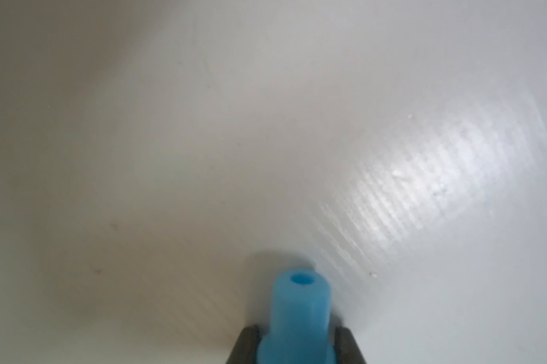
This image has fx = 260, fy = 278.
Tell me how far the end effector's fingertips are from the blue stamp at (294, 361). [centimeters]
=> 2.2 cm.
